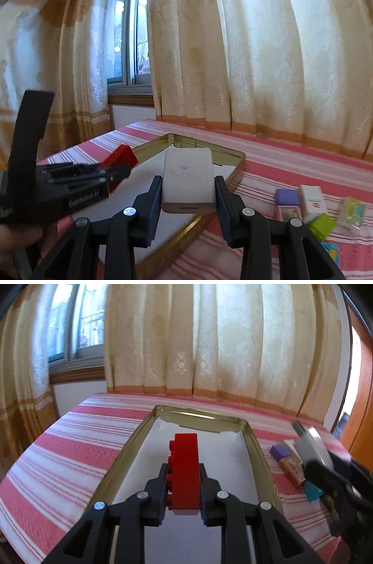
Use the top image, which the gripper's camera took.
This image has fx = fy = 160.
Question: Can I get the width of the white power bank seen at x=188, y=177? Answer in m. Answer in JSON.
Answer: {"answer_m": 0.035}

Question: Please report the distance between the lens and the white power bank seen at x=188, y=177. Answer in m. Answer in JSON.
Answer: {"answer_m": 0.110}

